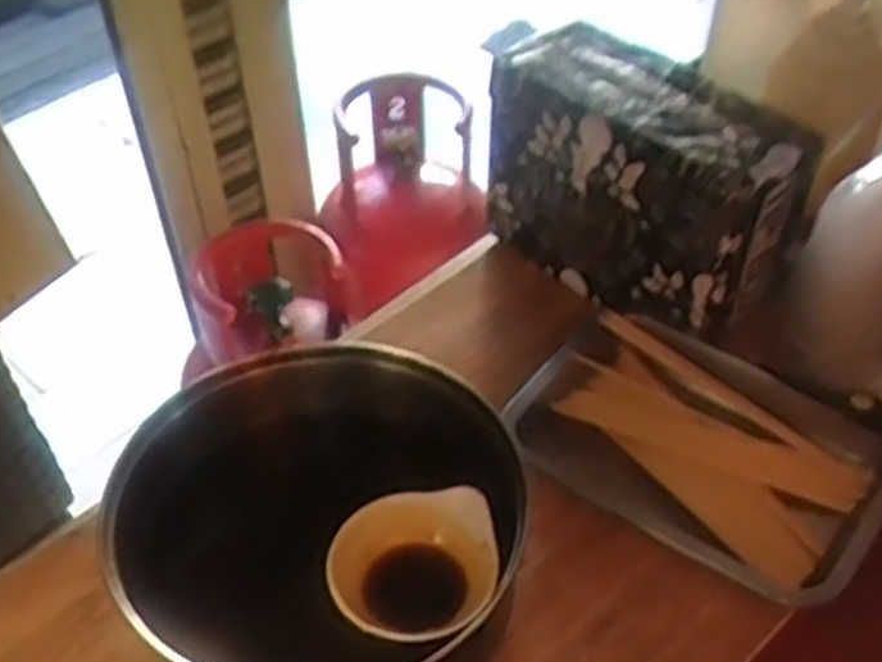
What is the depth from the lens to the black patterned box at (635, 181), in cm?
83.9
